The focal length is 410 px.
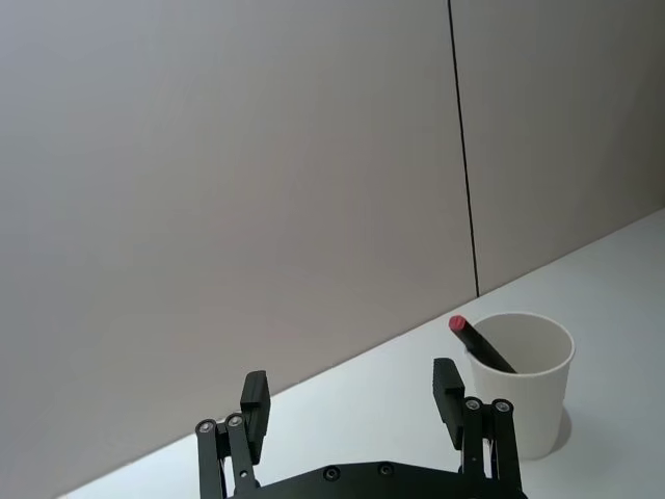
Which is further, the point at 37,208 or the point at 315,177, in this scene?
the point at 315,177

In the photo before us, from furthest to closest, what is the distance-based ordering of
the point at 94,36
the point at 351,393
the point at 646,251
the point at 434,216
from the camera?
the point at 646,251 > the point at 434,216 > the point at 351,393 > the point at 94,36

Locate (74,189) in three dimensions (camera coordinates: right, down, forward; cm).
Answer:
(-23.8, -4.9, 37.2)

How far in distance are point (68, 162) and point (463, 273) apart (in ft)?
1.654

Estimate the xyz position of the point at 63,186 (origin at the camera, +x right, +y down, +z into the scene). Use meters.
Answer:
(-0.245, -0.052, 0.368)

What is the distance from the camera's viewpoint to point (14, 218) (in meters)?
0.359

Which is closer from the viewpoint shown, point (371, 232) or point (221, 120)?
point (221, 120)

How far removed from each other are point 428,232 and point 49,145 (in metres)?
0.432

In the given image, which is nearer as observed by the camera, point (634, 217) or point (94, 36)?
point (94, 36)

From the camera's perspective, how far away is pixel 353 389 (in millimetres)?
503

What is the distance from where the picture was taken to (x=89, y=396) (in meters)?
0.430

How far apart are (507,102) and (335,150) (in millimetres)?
254

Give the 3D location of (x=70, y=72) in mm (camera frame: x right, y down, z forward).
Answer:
(-226, -146, 347)

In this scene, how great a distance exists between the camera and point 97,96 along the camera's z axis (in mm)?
360

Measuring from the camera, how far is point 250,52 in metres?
0.401

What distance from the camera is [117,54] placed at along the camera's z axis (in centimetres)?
35.7

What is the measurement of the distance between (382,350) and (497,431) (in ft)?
1.350

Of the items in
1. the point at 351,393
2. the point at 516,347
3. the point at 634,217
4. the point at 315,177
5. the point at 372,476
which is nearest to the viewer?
the point at 372,476

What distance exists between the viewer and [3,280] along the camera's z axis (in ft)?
1.208

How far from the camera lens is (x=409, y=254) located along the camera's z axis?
1.809 feet

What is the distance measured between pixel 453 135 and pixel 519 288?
259 mm

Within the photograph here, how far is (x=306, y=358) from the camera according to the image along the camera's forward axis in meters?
0.531

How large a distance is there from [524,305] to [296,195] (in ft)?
1.182
